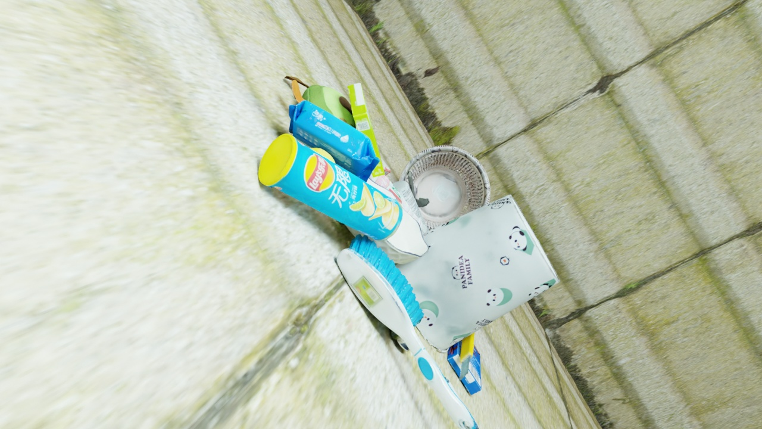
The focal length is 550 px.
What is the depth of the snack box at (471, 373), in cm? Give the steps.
Opposite edges: (452, 345), (481, 389)
Real size across the view ~ 10.6 cm
Size in pixels = sqrt((481 - 452)**2 + (389 - 345)**2) = 53 px
Distance = focal length * real size / size in pixels = 550 * 10.6 / 53 = 110.0 cm
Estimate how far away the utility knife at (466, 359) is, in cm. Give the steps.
Opposite edges: (468, 336), (463, 378)
Real size across the view ~ 8.0 cm
Size in pixels = sqrt((468 - 463)**2 + (378 - 336)**2) = 42 px
Distance = focal length * real size / size in pixels = 550 * 8.0 / 42 = 104.8 cm
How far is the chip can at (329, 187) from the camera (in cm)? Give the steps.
Opposite edges: (265, 150), (396, 229)
Real size across the view ~ 21.1 cm
Size in pixels = sqrt((396 - 265)**2 + (229 - 150)**2) = 153 px
Distance = focal length * real size / size in pixels = 550 * 21.1 / 153 = 75.8 cm
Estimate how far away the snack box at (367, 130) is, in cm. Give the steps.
Opposite edges: (352, 84), (378, 176)
Real size across the view ~ 17.0 cm
Size in pixels = sqrt((378 - 352)**2 + (176 - 84)**2) = 96 px
Distance = focal length * real size / size in pixels = 550 * 17.0 / 96 = 97.4 cm
